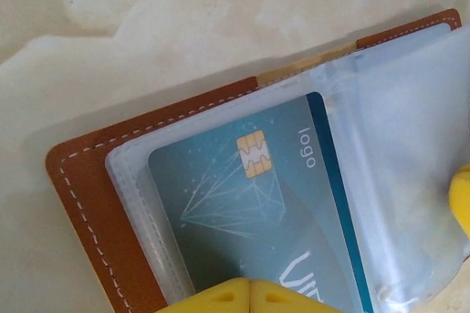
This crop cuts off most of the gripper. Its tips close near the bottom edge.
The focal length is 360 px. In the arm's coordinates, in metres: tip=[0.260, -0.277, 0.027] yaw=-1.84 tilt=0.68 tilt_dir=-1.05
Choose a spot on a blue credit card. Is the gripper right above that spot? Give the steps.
Blue credit card: at (251, 187)
Where the gripper would land: (225, 283)
Gap right in the picture ≈ 0.001 m
Gap up in the picture ≈ 0.028 m
Picture right, in the arm's axes = (cos(yaw), sin(yaw)) = (cos(-1.84), sin(-1.84)) = (-0.266, -0.964)
Picture up, in the arm's axes = (-sin(yaw), cos(yaw)) = (0.964, -0.266)
Move = gap right × picture right + gap up × picture up = 0.001 × (-0.266, -0.964) + 0.028 × (0.964, -0.266) = (0.027, -0.008) m
Target = tip + move = (0.260, -0.277) + (0.027, -0.008) = (0.287, -0.285) m
Length of the move = √(0.027² + (-0.008)²) = 0.028 m
Lined up (within 0.02 m)? 0.028 ≥ 0.02, so no
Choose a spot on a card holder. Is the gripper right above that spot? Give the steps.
Card holder: at (75, 163)
Where the gripper would land: (225, 283)
Gap right in the picture ≈ -0.041 m
Gap up in the picture ≈ 0.034 m
Picture right, in the arm's axes = (cos(yaw), sin(yaw)) = (cos(-1.84), sin(-1.84)) = (-0.266, -0.964)
Picture up, in the arm's axes = (-sin(yaw), cos(yaw)) = (0.964, -0.266)
Move = gap right × picture right + gap up × picture up = -0.041 × (-0.266, -0.964) + 0.034 × (0.964, -0.266) = (0.044, 0.030) m
Target = tip + move = (0.260, -0.277) + (0.044, 0.030) = (0.304, -0.247) m
Length of the move = √(0.044² + 0.030²) = 0.053 m
Lined up (within 0.02 m)? 0.053 ≥ 0.02, so no
